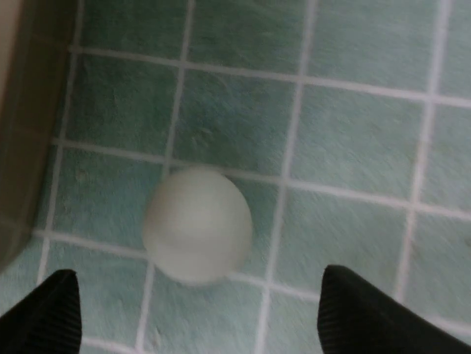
Can the hand, opened 20 millimeters, get around the plain ball?
No.
What's the camera depth reading for the plain ball in mm? No need to be exact. Leave out the unit.
148
